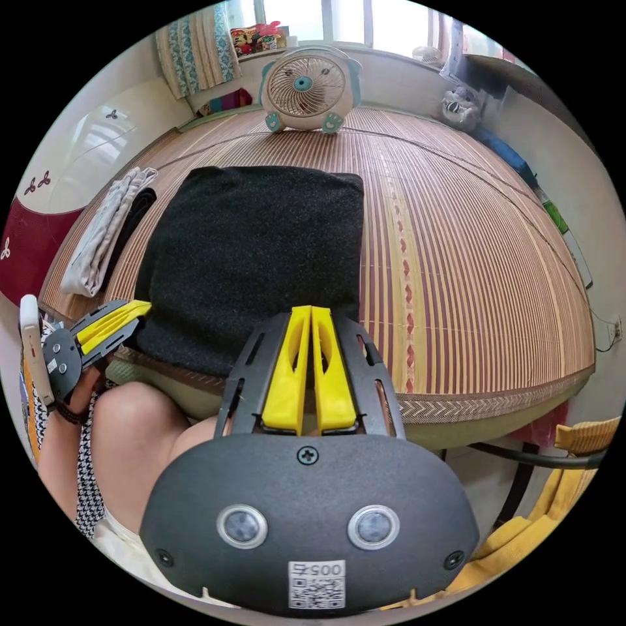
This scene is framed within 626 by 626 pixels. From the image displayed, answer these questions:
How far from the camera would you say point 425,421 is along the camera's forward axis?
0.185m

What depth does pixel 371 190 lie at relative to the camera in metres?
0.308

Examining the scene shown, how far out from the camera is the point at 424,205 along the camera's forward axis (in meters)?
0.288

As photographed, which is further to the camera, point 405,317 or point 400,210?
point 400,210

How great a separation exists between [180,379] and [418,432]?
13.52 inches

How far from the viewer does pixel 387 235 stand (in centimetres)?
27.1

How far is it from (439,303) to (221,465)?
28.8cm

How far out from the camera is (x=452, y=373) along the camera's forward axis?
7.73 inches

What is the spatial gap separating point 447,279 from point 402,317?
0.351 ft

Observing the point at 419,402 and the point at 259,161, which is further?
the point at 259,161

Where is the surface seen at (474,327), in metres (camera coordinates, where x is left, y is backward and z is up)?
(-0.237, -0.210, -0.015)

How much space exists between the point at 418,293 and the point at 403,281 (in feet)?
0.090

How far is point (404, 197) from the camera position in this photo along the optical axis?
299mm

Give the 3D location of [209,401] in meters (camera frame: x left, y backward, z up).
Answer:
(0.142, -0.210, -0.115)

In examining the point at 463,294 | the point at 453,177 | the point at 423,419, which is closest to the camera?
the point at 423,419

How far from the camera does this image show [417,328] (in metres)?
0.222

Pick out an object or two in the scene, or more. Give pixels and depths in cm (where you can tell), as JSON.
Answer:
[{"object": "fan", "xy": [305, 85]}, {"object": "striped bamboo mat", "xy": [469, 261], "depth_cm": 24.2}, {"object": "black pants", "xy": [254, 248]}]

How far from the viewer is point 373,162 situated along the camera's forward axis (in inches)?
13.79
